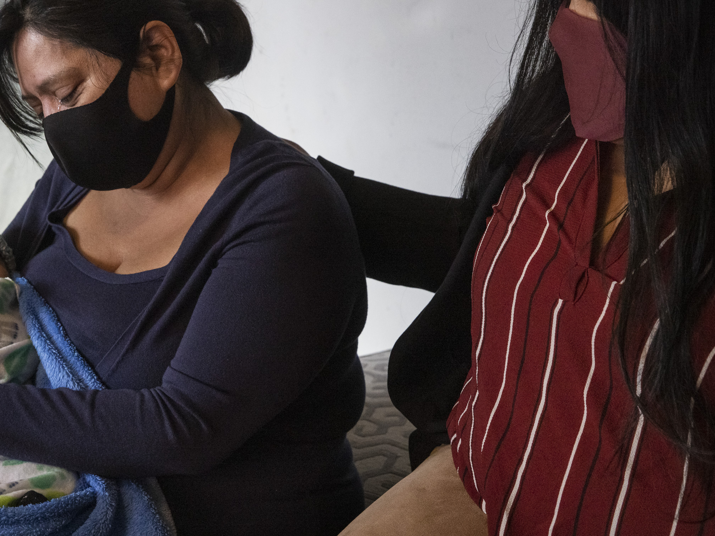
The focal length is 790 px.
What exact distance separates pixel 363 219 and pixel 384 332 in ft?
4.06

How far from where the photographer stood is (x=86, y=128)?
45.2 inches

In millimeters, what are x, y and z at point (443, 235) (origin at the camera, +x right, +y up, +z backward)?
(141, 53, -1329)

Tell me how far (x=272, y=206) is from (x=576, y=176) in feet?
1.31

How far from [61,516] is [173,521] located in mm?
165

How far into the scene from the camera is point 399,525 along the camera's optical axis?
3.36ft

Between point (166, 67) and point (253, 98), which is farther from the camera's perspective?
point (253, 98)

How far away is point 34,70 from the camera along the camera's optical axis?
115cm

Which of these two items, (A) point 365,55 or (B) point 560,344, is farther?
(A) point 365,55

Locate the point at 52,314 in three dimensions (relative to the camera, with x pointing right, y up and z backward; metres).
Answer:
(-0.50, -0.08, -1.25)

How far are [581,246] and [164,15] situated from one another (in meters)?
0.71

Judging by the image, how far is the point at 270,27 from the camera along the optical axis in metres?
2.68

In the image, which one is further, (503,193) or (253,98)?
(253,98)

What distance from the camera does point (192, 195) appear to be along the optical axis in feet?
3.97

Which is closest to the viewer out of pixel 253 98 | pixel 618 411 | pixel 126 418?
pixel 618 411

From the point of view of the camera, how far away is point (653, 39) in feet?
2.80

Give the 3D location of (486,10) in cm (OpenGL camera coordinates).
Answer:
(33, 67, -208)

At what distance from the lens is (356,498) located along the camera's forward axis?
1257 millimetres

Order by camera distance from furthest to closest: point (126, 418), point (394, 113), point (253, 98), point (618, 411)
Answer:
point (253, 98) → point (394, 113) → point (126, 418) → point (618, 411)

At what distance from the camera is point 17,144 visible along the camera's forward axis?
2.67m

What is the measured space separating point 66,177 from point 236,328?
22.5 inches

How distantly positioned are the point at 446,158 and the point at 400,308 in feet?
1.68

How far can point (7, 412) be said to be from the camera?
1.06 metres
